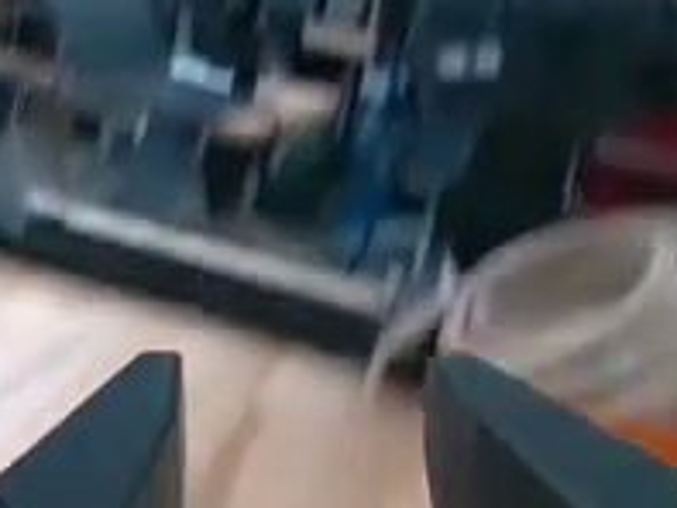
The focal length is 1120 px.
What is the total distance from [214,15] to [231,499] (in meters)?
2.484

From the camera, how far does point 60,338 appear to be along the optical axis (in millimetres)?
677

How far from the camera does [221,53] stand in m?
2.757

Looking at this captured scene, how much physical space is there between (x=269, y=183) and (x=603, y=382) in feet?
7.927

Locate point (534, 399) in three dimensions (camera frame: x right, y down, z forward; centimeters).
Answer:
(1.6, 1.2, 9.6)

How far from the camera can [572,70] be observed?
0.535 metres

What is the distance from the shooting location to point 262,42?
9.080ft

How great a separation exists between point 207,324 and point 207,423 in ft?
0.526

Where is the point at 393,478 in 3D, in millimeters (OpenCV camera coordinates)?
(27, 120, 609)

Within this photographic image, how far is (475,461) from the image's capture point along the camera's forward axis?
9.2 cm

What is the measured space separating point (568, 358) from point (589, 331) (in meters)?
0.017

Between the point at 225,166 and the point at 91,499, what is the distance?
281.1cm

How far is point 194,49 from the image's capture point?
9.093 feet

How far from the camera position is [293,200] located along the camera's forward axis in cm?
299.7

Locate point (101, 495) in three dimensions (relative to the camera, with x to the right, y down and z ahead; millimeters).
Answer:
(-16, 16, 75)

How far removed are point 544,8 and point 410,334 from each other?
284 mm

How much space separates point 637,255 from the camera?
1.973ft

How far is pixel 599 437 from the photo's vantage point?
0.287ft
